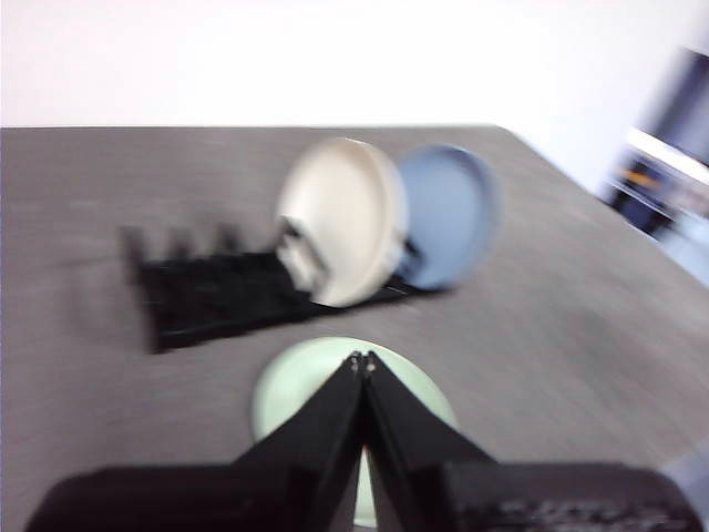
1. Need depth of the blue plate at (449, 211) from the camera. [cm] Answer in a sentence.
From the lens, the blue plate at (449, 211) is about 68.1 cm away.
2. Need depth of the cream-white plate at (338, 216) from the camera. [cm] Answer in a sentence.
From the lens, the cream-white plate at (338, 216) is about 63.6 cm away.
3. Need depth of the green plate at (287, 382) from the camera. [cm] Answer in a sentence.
From the lens, the green plate at (287, 382) is about 52.8 cm away.
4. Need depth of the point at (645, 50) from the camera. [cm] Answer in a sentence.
From the lens, the point at (645, 50) is about 136.2 cm away.
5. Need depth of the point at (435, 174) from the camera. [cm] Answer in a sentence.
From the lens, the point at (435, 174) is about 70.1 cm away.
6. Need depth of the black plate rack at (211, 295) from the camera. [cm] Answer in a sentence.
From the lens, the black plate rack at (211, 295) is about 58.0 cm away.
